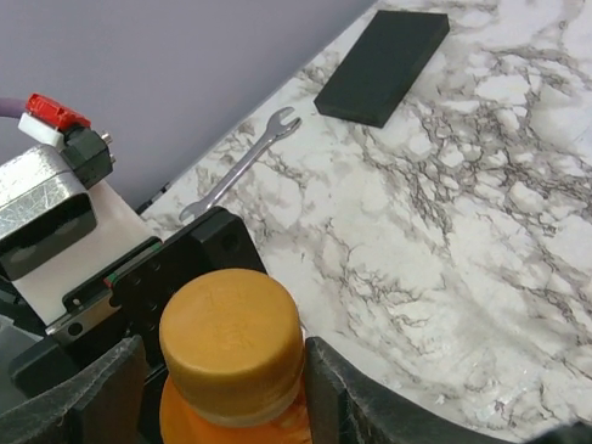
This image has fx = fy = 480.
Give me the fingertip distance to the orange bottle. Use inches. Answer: ~1.0 inches
